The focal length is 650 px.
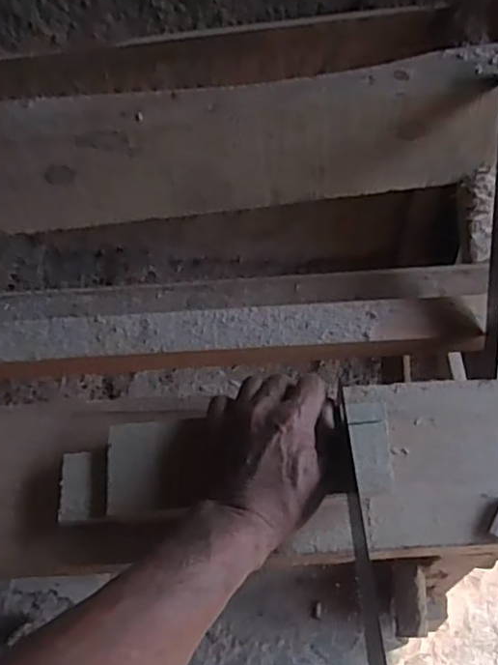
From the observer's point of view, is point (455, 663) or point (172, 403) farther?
point (455, 663)

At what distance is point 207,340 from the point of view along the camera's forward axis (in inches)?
25.65

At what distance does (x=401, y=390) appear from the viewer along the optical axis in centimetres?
52.7

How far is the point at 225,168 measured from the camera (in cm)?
73.6

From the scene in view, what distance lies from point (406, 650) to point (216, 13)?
1.004 metres

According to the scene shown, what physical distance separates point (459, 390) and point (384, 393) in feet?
0.207

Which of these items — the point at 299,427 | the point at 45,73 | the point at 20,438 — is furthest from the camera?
the point at 45,73

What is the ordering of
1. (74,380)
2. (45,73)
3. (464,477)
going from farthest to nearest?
(74,380) → (45,73) → (464,477)

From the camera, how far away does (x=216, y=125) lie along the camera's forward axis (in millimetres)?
700

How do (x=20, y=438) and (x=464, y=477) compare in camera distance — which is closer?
(x=464, y=477)

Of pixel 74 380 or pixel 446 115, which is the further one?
pixel 74 380

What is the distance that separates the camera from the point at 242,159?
0.729 meters

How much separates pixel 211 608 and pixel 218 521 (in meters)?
0.060

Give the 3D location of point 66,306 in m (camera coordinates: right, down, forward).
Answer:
(-0.193, -0.023, 0.724)

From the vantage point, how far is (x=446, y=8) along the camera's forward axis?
88.8cm

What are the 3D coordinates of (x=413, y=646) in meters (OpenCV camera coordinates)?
(0.281, 0.537, 1.022)

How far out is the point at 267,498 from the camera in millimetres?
417

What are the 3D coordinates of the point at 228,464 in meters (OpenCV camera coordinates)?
(-0.014, 0.093, 0.445)

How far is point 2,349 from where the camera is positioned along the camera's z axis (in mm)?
669

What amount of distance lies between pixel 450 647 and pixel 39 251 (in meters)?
1.019

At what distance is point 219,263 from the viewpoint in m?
1.350

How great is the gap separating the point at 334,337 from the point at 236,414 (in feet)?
0.678

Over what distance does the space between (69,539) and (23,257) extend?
2.774 ft
